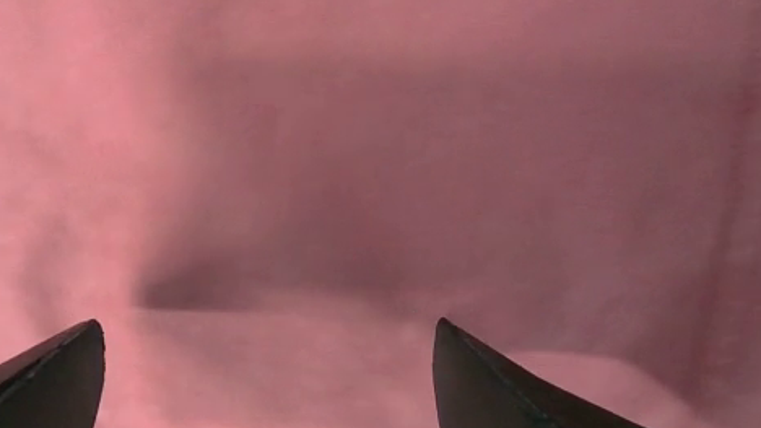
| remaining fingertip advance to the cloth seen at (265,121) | 0.028 meters |
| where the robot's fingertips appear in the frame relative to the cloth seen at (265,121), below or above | below |
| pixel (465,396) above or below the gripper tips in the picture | below |
